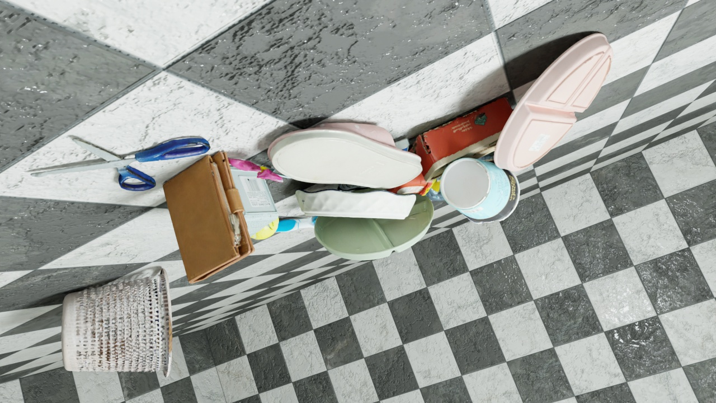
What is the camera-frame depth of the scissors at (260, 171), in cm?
67.3
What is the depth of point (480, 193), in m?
0.753
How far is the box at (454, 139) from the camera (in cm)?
83.4
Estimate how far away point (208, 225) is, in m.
0.599
